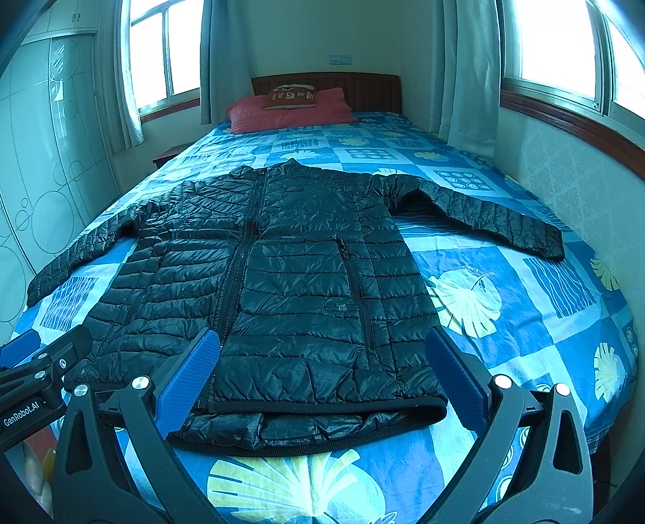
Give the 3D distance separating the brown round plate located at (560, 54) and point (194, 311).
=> No brown round plate in this image
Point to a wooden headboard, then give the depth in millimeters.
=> (363, 89), 1560 millimetres
